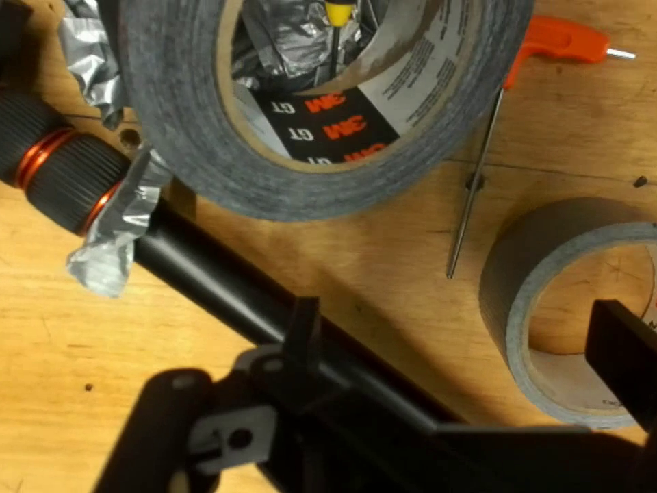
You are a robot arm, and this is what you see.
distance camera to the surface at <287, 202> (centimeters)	17.6
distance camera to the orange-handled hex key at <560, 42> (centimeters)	19.9
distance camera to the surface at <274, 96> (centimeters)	19.6
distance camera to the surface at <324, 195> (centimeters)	18.1
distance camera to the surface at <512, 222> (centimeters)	23.5
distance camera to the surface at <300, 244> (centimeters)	24.5
